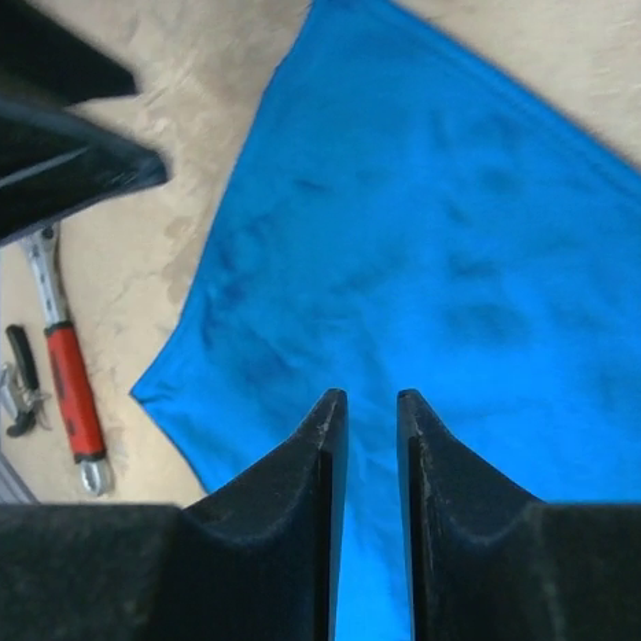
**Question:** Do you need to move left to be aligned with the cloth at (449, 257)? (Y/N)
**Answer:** N

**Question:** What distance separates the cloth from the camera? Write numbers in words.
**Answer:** nine inches

